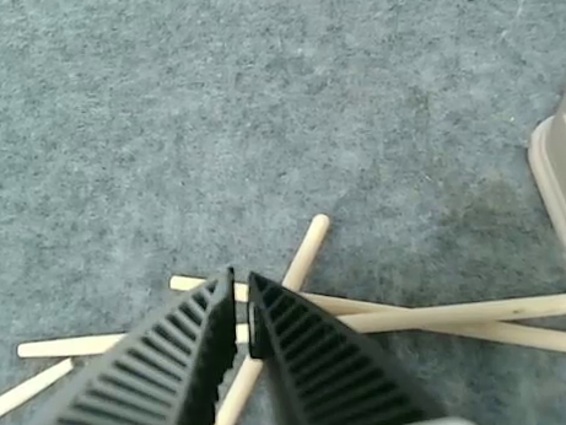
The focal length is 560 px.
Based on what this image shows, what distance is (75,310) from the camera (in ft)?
0.590

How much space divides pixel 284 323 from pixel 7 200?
127mm

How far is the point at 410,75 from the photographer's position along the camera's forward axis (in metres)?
0.198

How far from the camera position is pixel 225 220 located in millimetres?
185

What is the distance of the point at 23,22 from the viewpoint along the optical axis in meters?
0.213

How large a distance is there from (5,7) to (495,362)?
21.6 centimetres

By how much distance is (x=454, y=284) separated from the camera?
0.578 ft

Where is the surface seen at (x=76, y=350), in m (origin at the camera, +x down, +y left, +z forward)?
(0.042, 0.064, 0.175)

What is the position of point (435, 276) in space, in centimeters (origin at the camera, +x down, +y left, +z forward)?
(2.0, -4.8, 17.7)

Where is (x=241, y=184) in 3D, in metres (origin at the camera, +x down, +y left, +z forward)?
(-0.009, 0.014, 0.188)

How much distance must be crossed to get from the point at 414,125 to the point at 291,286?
0.070 metres

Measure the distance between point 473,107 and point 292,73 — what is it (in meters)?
0.065

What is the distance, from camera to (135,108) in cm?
19.9

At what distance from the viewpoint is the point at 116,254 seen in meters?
0.184

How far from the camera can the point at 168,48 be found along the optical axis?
8.12 inches

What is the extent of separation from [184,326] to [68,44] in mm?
147

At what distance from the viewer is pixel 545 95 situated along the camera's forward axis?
0.190 meters

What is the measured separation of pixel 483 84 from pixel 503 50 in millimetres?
16
